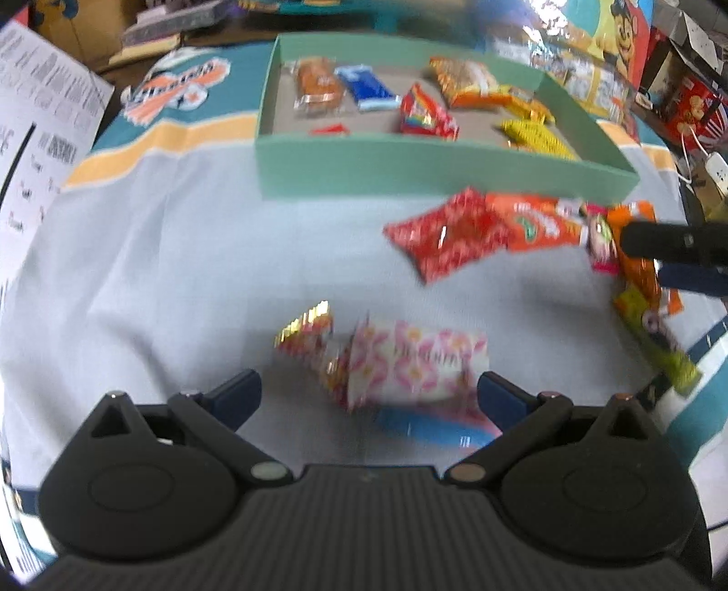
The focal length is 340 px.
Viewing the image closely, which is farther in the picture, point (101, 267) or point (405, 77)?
point (405, 77)

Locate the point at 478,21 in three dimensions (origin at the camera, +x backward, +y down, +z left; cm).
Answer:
(-39.9, -44.3, -18.3)

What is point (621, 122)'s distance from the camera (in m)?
0.44

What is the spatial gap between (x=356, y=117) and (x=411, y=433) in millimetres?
290

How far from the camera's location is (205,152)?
0.26 meters

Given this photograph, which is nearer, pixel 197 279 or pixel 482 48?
pixel 197 279

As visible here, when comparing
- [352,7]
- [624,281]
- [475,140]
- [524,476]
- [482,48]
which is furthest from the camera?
[482,48]

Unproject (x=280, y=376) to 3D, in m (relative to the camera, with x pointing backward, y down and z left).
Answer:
(-0.183, 0.048, 0.049)

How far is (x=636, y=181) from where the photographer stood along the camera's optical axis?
0.863ft

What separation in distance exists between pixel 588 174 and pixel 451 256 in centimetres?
17.6

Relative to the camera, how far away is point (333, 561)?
0.04 metres

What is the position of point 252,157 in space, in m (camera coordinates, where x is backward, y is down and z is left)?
(-0.265, -0.115, 0.099)

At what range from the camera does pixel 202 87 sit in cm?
32.2

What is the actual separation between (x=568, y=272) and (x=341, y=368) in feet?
0.66

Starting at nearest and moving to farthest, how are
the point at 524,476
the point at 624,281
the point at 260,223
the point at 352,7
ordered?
the point at 524,476
the point at 260,223
the point at 624,281
the point at 352,7

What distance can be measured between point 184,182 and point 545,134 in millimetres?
371

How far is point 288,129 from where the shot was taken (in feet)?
0.95

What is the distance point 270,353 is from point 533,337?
0.573 ft

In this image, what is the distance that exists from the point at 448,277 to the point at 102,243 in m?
0.27

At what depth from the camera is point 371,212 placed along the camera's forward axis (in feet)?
0.81

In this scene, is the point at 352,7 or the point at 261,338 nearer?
the point at 261,338

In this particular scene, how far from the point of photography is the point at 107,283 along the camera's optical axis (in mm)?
186

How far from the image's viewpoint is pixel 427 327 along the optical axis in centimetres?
20.8
